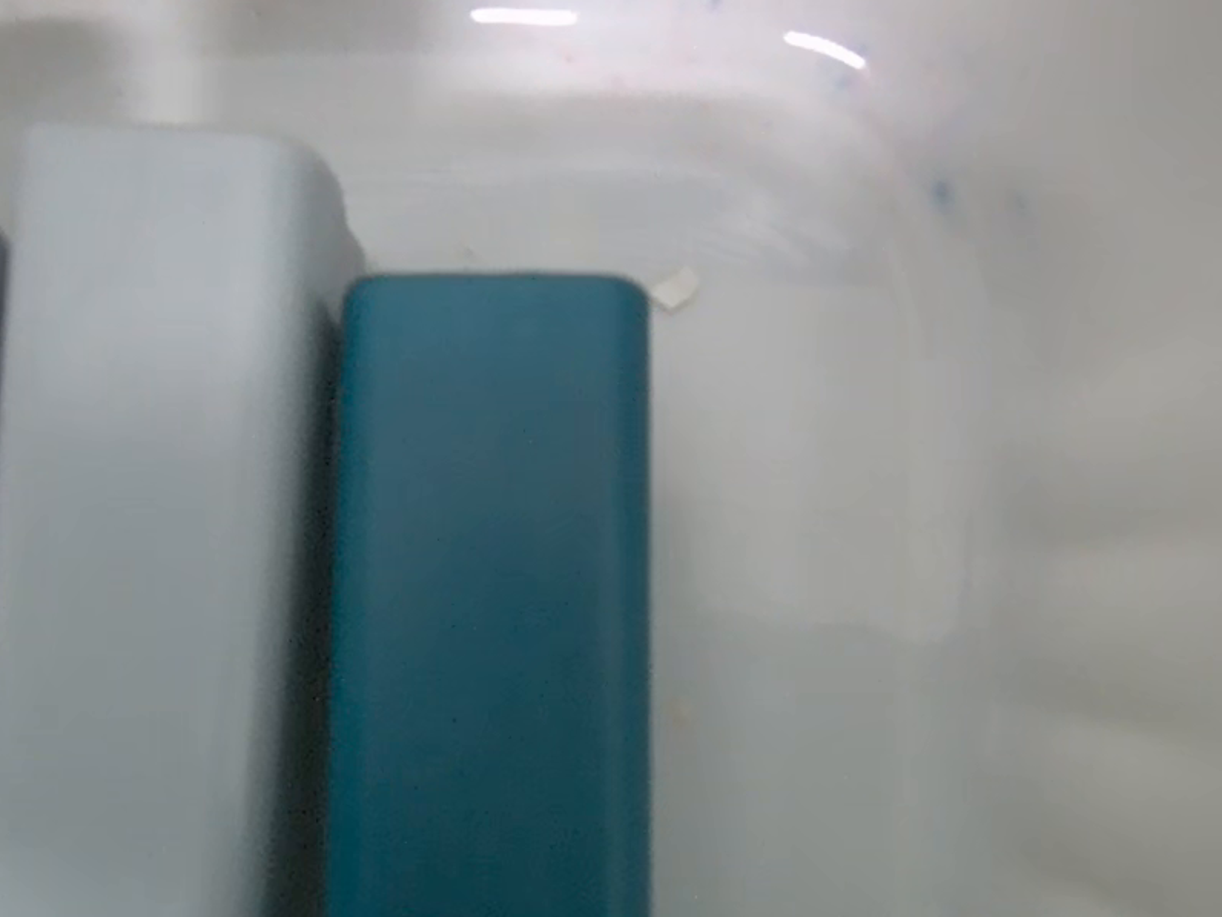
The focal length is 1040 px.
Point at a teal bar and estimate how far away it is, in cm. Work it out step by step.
Location: (495, 645)
Edges: (329, 847), (648, 847)
Span in the image = 648 − 329 = 319 px
Real span ≈ 2.6 cm
Distance from the camera = focal length × real span / span in the image = 1040 × 2.6 / 319 = 8.5 cm
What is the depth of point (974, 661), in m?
0.11
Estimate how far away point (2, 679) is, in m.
0.09
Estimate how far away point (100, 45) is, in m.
0.13
